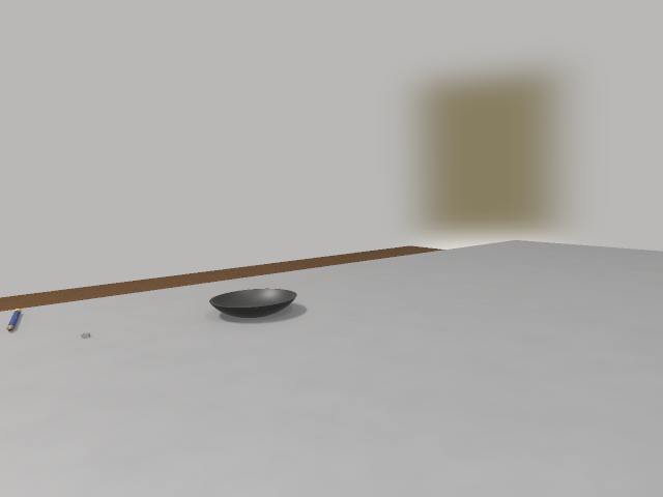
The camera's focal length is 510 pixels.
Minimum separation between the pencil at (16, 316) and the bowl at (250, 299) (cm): 28
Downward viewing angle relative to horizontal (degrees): 7
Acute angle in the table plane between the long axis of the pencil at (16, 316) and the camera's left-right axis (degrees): 62
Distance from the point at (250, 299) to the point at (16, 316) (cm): 36
